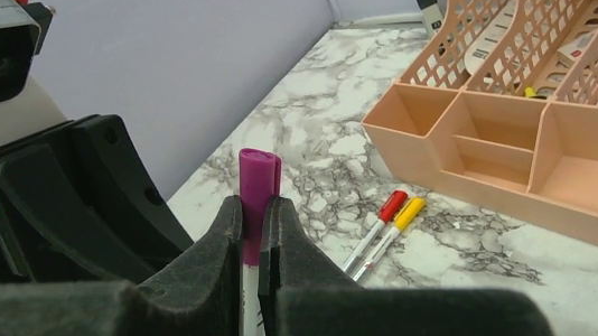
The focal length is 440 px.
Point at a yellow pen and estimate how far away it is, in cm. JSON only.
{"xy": [403, 218], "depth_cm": 44.5}
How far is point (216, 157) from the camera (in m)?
0.755
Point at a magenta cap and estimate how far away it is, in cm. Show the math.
Pixel: (259, 166)
Opposite edges: (259, 151), (259, 249)
Apparent span = 249 - 151 = 98 px
Actual span ≈ 3.1 cm
Distance from the camera = focal length * actual span / apparent span = 440 * 3.1 / 98 = 13.9 cm
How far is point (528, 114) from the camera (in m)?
0.370
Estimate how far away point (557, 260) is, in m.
0.349
